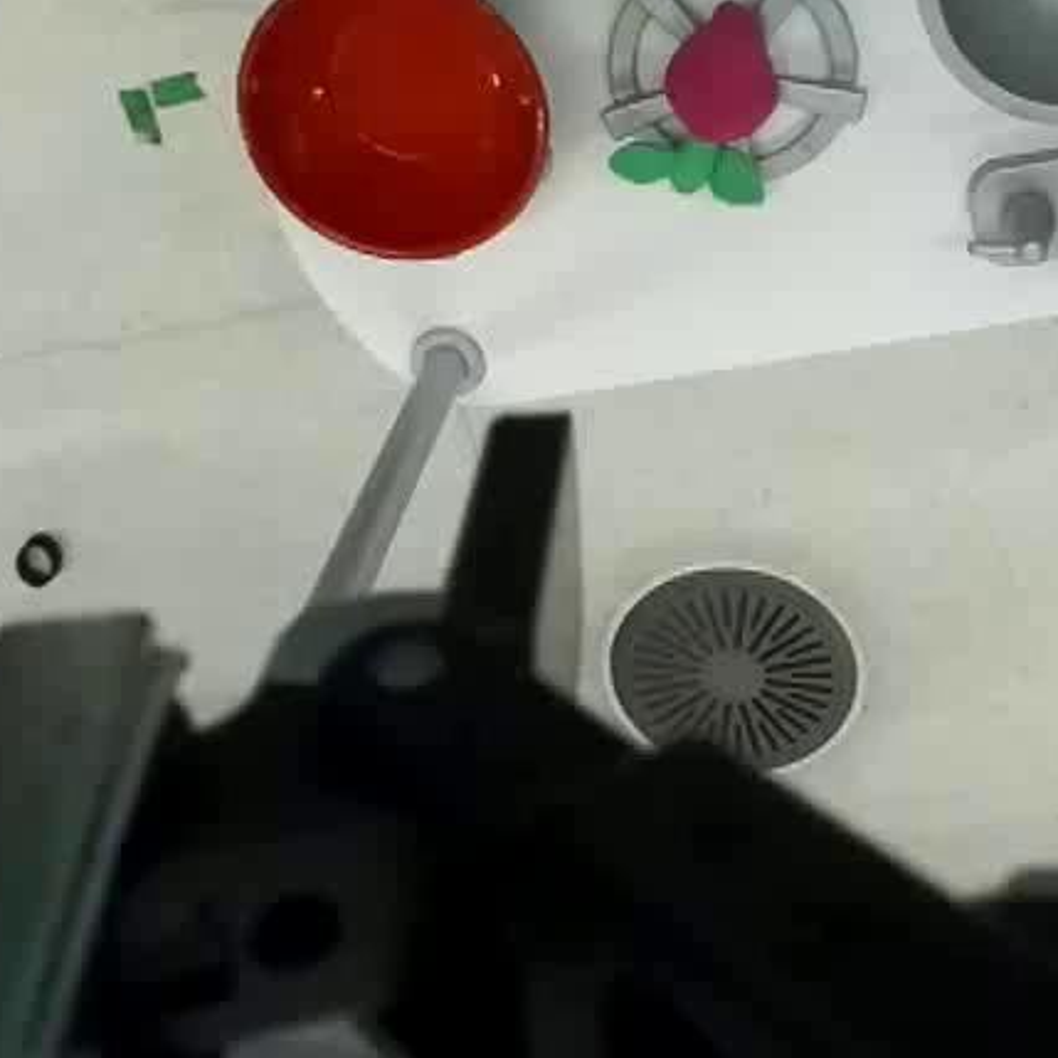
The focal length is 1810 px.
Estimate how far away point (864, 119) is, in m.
0.954
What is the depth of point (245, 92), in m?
0.908
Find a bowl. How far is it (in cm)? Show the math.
Location: (395, 114)
Edges: (237, 110), (548, 110)
Apparent size = 548 - 237 = 311 px
Actual size ≈ 15.7 cm
Depth = focal length * actual size / apparent size = 1810 * 15.7 / 311 = 91.4 cm
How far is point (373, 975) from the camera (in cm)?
11.3
